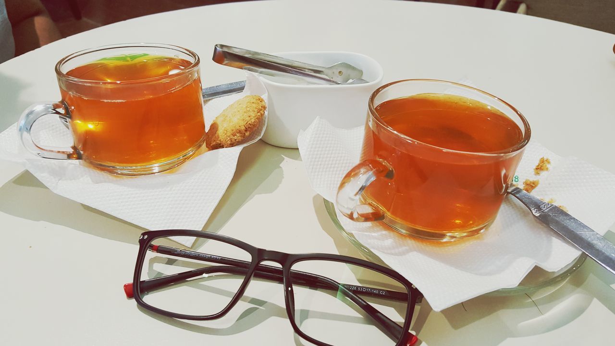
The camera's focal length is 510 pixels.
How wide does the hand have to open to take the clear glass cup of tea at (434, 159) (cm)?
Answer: 9 cm
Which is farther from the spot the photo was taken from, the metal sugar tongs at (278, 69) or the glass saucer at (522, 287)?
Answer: the metal sugar tongs
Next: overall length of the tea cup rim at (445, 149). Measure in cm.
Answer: 8 cm
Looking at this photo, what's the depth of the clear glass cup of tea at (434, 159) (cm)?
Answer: 24 cm
